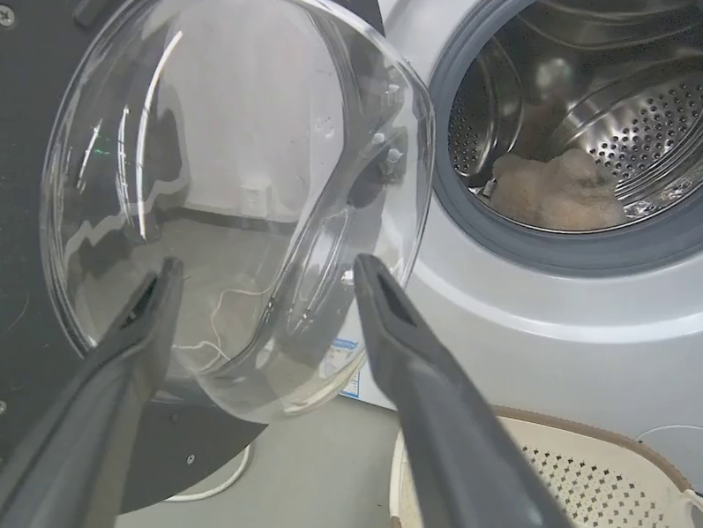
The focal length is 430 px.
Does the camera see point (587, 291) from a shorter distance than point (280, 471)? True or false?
true
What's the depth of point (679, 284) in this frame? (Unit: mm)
533 mm
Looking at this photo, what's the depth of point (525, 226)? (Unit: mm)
628 mm
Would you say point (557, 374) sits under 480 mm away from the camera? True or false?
false
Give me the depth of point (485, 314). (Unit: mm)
603 mm
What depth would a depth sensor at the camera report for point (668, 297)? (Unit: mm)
543 mm
